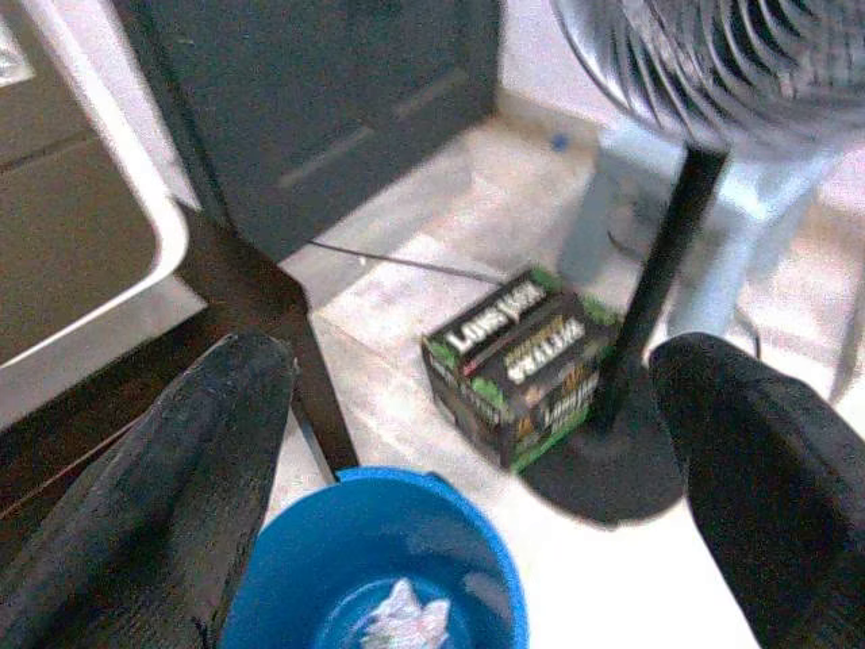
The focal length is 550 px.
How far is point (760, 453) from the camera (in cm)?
7.0
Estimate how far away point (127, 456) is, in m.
0.061
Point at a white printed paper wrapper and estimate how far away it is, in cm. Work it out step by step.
Position in the image: (400, 625)
Edges: (372, 613), (448, 613)
Size in pixels = 448 - 372 = 76 px
True size: about 9.4 cm
Distance from the camera = focal length * true size / size in pixels = 550 * 9.4 / 76 = 68.0 cm
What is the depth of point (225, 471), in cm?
7.1
